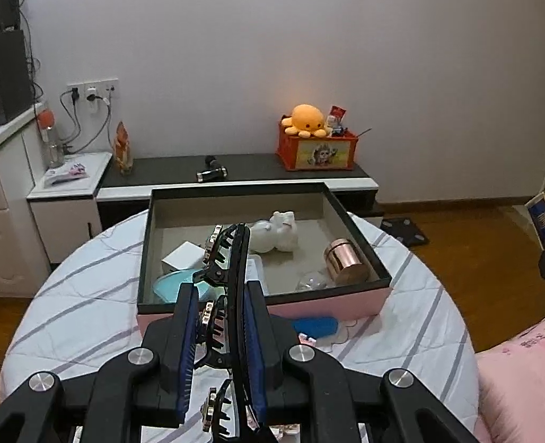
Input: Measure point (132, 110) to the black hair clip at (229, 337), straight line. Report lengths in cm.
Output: 143.3
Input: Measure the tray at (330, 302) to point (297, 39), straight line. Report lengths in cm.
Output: 131.7
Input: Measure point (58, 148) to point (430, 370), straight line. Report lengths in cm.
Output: 151.3
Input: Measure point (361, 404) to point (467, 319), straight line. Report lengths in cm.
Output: 155.7
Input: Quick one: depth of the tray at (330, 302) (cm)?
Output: 34.3
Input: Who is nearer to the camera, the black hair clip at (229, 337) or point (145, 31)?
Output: black hair clip at (229, 337)
